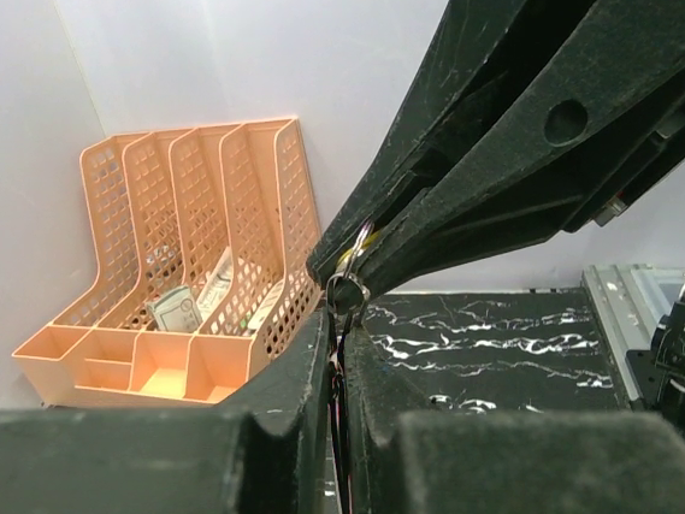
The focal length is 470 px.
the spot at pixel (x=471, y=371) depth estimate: 57 cm
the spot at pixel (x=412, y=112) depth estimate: 12 cm
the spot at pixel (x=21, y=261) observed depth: 64 cm
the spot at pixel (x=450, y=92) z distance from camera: 11 cm
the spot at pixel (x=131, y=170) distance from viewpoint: 70 cm
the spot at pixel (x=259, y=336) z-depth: 56 cm
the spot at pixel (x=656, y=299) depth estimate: 62 cm
